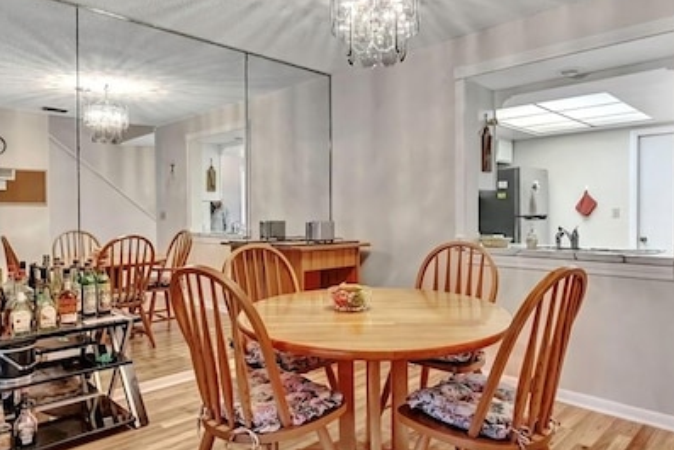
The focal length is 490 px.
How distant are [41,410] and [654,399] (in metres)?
3.13

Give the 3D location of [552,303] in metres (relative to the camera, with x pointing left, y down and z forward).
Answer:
(-0.61, 0.22, 1.40)

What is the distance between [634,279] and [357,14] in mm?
1994

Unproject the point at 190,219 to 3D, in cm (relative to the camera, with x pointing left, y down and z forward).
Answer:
(104, -4, 340)

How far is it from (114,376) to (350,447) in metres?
1.39

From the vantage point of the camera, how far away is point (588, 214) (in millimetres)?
5716

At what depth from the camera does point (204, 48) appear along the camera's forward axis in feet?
11.0

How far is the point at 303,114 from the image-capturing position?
13.4 ft

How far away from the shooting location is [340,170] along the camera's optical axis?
4106 mm

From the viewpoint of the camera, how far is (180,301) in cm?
153

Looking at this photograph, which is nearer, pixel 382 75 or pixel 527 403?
pixel 527 403

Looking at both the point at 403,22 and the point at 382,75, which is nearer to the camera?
the point at 403,22

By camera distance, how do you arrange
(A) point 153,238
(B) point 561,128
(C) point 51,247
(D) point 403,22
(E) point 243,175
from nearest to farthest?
(D) point 403,22 → (C) point 51,247 → (A) point 153,238 → (E) point 243,175 → (B) point 561,128

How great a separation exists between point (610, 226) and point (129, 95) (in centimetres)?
510

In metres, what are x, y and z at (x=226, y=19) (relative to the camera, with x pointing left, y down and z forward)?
(0.69, -1.27, 2.97)

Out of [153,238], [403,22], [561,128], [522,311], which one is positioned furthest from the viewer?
[561,128]

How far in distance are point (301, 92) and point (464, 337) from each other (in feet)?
9.86

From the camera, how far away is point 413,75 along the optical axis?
11.7ft

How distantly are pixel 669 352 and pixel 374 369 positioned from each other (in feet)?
5.64

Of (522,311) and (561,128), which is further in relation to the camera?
(561,128)

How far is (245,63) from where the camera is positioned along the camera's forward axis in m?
3.66

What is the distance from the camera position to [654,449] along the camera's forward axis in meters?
2.28

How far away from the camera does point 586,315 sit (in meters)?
2.82
